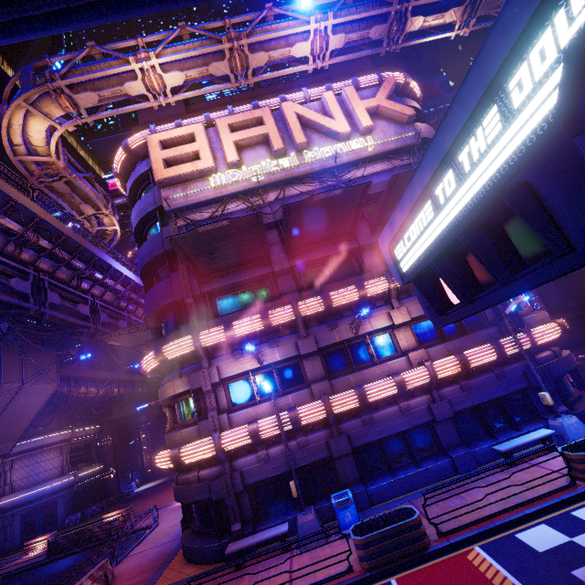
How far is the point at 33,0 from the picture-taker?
2172mm

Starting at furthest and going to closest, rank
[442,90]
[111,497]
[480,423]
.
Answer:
1. [442,90]
2. [111,497]
3. [480,423]

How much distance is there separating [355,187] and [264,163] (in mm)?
6795

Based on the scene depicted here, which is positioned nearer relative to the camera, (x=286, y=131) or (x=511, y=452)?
(x=511, y=452)

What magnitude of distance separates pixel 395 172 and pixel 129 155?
16.9m

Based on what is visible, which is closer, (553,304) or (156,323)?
(156,323)

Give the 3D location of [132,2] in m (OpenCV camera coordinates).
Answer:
(-1.33, -2.42, 2.44)

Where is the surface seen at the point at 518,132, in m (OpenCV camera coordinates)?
(1.61, -1.13, 2.08)

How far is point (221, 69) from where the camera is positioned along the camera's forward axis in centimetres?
1714

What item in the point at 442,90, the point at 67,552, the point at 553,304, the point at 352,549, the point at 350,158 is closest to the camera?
the point at 352,549

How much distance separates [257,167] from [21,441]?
35.6 m

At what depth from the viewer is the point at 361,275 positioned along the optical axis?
15836 mm

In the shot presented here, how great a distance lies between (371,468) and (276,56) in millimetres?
23067

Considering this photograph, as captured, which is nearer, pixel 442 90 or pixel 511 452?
pixel 511 452

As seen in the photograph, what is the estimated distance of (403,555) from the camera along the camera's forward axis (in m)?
8.62

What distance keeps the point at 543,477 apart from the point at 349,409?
709cm

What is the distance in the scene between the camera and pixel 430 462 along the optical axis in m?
13.2

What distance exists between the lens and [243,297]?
53.4 feet

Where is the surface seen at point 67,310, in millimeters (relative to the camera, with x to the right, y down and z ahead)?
(-15238, 1205, 19781)

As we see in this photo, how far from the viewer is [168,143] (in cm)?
1709

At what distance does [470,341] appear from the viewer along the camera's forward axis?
575 inches

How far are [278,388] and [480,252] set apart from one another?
43.4 ft

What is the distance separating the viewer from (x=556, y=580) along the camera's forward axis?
21.6ft
